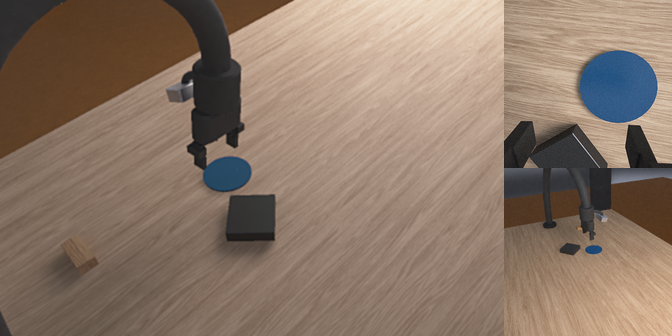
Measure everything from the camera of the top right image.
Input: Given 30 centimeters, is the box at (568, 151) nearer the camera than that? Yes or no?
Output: Yes
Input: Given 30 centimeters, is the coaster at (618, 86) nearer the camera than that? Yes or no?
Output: Yes
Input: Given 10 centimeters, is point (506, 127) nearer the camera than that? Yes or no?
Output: No
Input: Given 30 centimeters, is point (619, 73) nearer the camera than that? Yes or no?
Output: Yes
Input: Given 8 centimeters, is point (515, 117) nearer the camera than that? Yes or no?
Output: No
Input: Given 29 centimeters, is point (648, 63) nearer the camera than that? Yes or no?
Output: Yes
